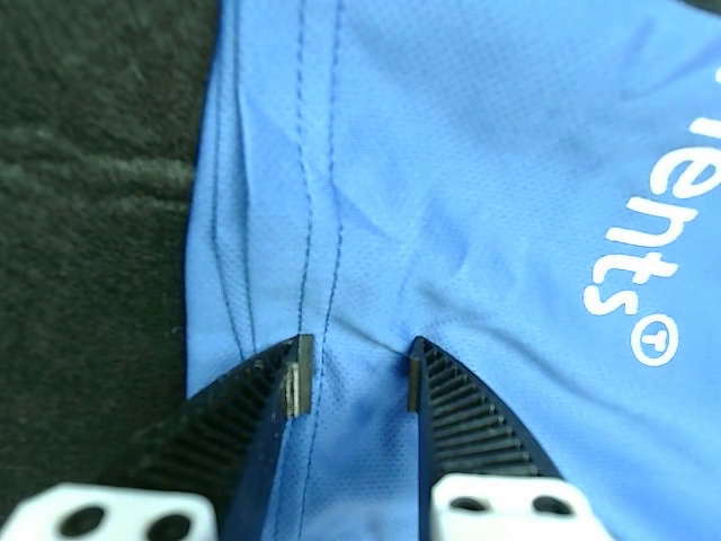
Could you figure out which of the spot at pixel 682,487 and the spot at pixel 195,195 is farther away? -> The spot at pixel 682,487
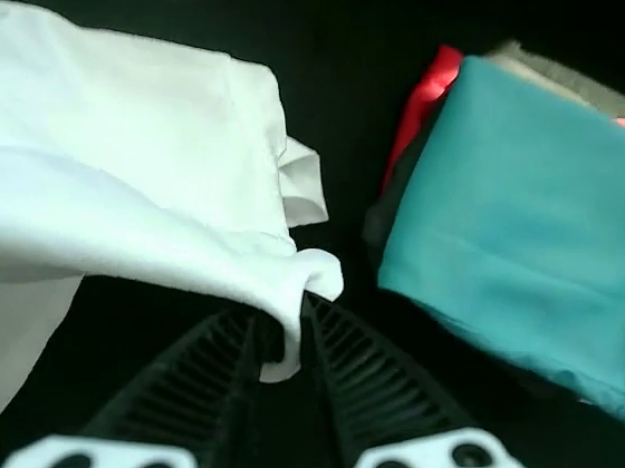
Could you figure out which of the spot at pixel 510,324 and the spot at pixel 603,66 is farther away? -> The spot at pixel 603,66
